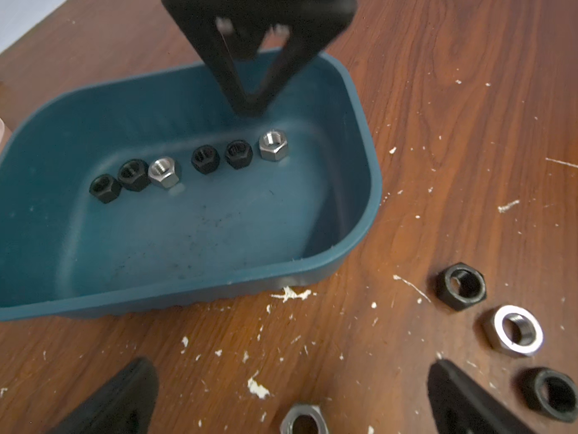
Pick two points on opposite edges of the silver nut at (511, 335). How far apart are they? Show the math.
True size ≈ 2.6 cm
Edges: (506, 353), (521, 308)
Size in the image = sqrt((521 - 506)^2 + (353 - 308)^2) = 47 px
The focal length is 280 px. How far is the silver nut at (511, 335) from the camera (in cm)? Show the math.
Depth = focal length * true size / size in the image = 280 * 2.6 / 47 = 15.5 cm
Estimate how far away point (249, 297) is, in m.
0.195
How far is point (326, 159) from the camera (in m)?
0.236
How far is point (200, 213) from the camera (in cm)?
23.0
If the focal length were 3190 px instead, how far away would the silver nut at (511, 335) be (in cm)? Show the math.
Depth = focal length * true size / size in the image = 3190 * 2.6 / 47 = 176.5 cm
